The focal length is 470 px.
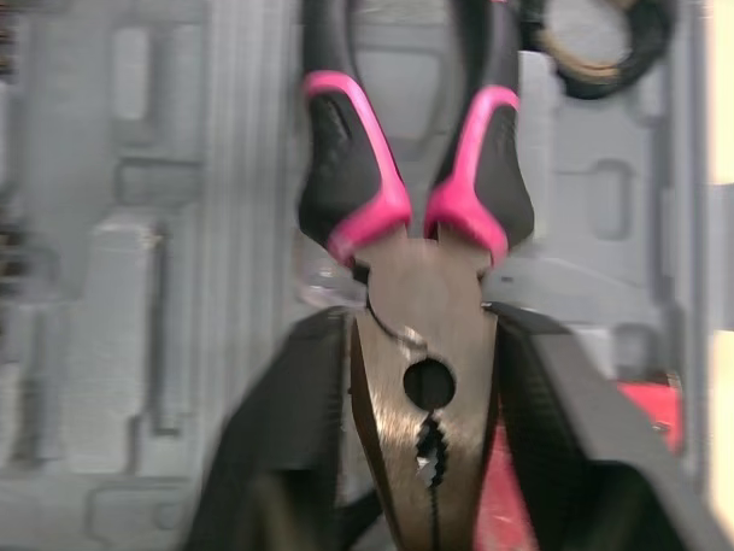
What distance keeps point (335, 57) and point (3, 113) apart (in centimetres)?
9.7

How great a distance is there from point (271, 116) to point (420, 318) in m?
0.08

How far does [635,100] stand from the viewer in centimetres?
14.7

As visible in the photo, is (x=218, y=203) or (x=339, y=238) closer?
(x=339, y=238)

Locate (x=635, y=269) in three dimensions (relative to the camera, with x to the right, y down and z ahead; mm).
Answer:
(84, -2, 146)

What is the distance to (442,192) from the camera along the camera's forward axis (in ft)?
0.31

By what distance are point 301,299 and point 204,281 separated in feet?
0.09

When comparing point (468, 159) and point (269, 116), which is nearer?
point (468, 159)

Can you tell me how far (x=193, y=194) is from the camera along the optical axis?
0.441 feet

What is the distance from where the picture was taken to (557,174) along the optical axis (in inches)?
5.71

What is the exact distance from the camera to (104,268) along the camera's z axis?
13.1cm

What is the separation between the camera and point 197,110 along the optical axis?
0.445ft

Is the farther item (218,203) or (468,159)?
(218,203)

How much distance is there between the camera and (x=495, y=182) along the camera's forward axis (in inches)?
3.77

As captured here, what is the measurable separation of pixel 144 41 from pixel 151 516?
0.14 meters

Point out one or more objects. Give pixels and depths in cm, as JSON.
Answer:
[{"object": "pliers", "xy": [421, 386], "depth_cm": 8.6}]

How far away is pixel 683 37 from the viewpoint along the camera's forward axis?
14.4cm

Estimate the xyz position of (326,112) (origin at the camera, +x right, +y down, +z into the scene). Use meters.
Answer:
(-0.009, -0.034, 0.100)
